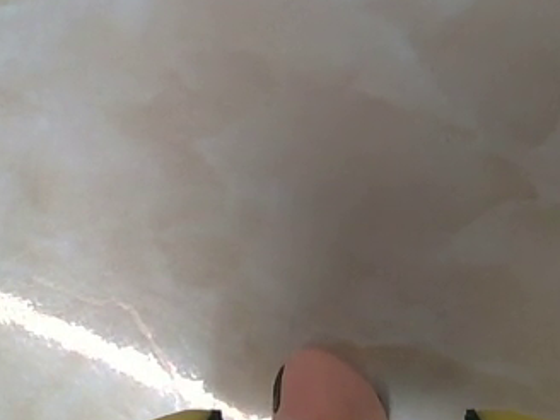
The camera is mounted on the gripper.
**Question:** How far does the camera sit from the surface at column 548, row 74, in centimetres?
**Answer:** Approximately 9.3 centimetres.

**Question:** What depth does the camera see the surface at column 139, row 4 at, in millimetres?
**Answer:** I'd estimate 104 millimetres.

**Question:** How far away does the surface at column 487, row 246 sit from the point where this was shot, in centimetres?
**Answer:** Maybe 10.0 centimetres.

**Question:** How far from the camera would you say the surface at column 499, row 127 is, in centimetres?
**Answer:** 9.6 centimetres or so.

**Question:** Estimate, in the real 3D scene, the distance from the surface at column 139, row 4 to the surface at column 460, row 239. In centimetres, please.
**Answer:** 6.1 centimetres

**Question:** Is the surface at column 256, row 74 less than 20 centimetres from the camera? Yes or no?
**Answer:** Yes

